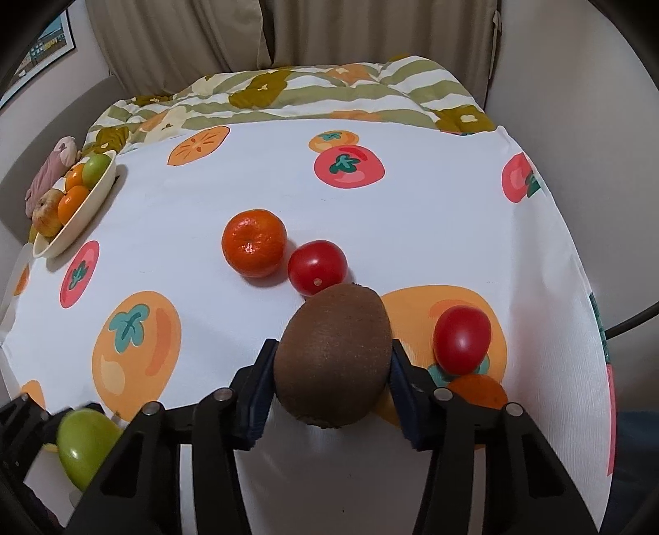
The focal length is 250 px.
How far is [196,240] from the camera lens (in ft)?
0.560

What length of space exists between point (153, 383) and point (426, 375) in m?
0.155

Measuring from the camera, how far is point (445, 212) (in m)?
0.167

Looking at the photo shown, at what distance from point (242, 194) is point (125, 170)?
25.4cm

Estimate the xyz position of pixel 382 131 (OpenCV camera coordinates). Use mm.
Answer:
(54, -156, 224)

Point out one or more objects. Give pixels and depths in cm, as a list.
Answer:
- kiwi (333, 357): 9.0 cm

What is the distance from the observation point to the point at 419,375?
89 millimetres

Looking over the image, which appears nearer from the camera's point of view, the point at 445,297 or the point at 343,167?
the point at 445,297

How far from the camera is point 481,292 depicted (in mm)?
136

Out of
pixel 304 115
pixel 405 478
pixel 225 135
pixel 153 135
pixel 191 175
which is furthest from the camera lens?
pixel 153 135

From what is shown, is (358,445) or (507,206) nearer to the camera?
(358,445)

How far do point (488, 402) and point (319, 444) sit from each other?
80mm

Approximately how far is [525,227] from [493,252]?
33 mm

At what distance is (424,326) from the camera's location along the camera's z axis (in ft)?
0.426

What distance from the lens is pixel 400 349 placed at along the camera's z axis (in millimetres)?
107

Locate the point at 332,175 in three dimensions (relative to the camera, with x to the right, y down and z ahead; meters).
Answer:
(0.002, -0.086, 0.191)

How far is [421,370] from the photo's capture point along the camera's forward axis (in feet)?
0.302

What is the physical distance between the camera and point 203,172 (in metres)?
0.213
